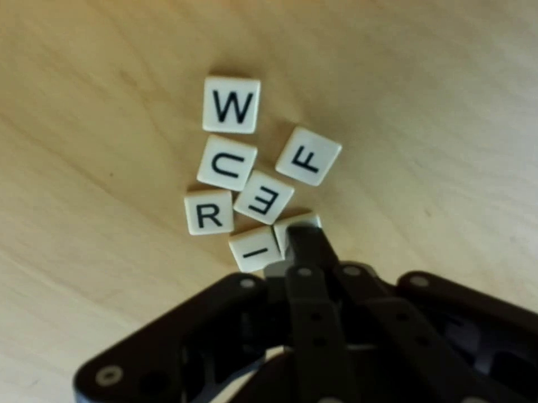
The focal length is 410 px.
**Which way, up or down in the image, would the half-covered tile have to slide to end up at the letter tiles?
(a) up
(b) down**
(a) up

**Is one of the letter tiles too wide for the robot's fingers, which open to 4 cm?
(a) Yes
(b) No**
(b) No

